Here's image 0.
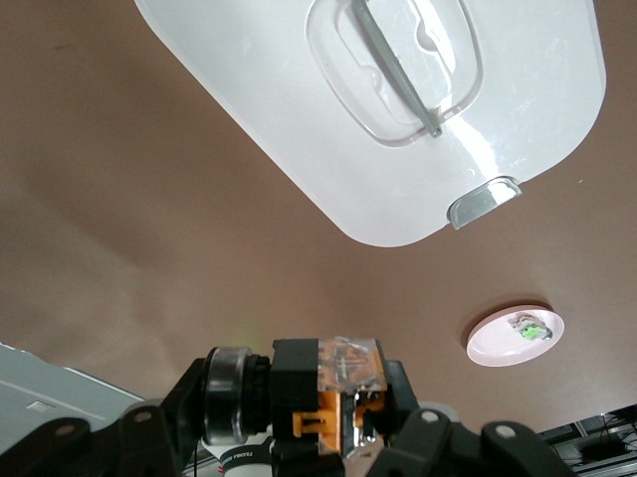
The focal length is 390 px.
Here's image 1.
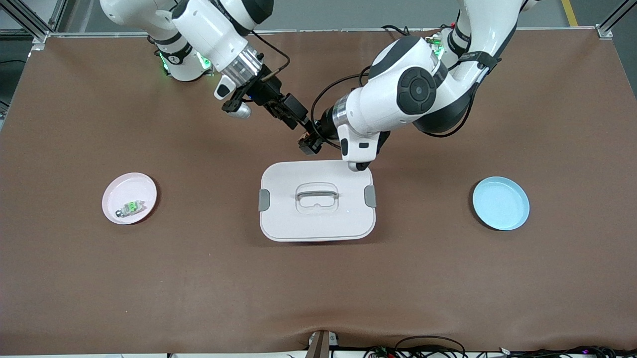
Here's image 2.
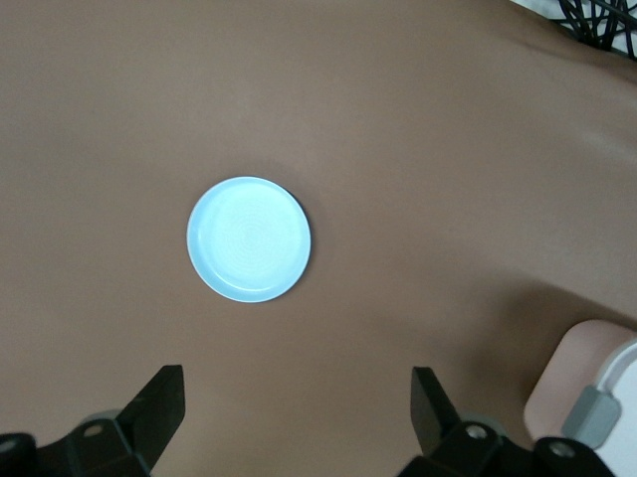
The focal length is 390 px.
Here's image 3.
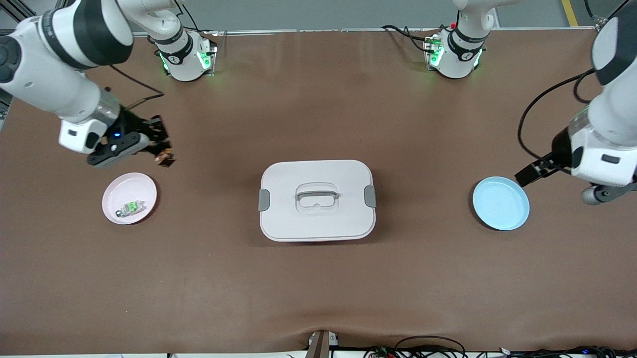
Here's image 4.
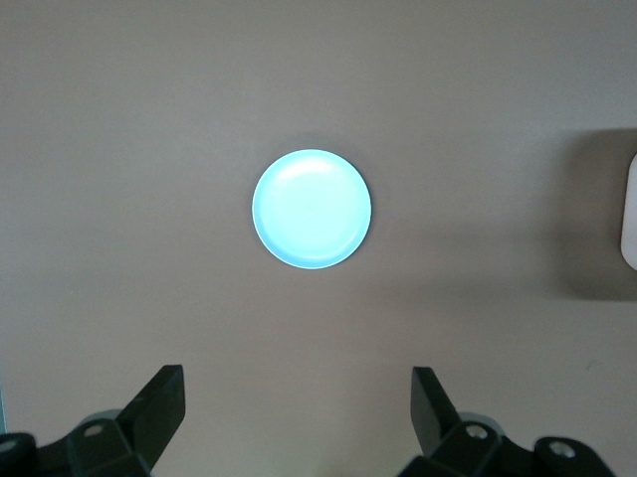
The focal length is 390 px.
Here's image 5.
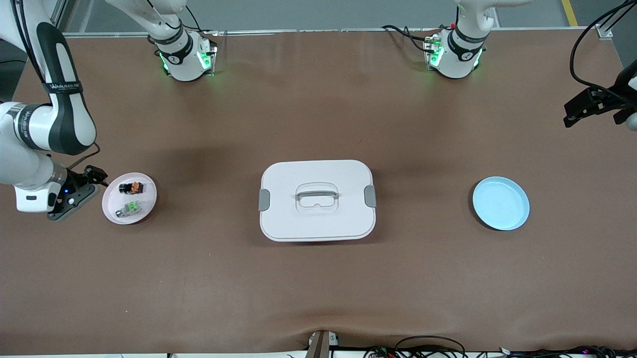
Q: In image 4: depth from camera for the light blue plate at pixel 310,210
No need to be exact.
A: 0.61m.
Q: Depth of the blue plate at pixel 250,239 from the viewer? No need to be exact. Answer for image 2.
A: 0.58m.
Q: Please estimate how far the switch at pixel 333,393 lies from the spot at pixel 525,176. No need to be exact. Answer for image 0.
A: 0.28m.
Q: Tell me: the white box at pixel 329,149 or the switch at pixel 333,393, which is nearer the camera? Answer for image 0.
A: The switch.
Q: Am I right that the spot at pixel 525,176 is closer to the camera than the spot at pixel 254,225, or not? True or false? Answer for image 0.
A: True.
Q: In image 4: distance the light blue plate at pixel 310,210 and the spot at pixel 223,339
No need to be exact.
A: 0.27m.
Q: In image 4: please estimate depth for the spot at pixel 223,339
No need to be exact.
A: 0.67m.
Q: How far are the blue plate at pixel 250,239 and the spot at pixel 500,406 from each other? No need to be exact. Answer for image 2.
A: 0.45m.
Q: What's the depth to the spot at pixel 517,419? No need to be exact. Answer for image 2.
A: 0.57m.
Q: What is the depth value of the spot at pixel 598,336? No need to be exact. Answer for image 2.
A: 0.47m.
